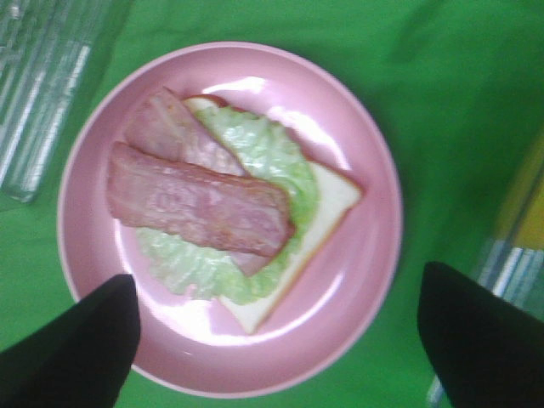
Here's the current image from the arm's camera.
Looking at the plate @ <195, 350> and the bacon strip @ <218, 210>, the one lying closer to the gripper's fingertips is the bacon strip.
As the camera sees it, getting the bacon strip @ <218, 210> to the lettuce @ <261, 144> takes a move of 2.6 centimeters to the right, 3.9 centimeters up and 0.2 centimeters back.
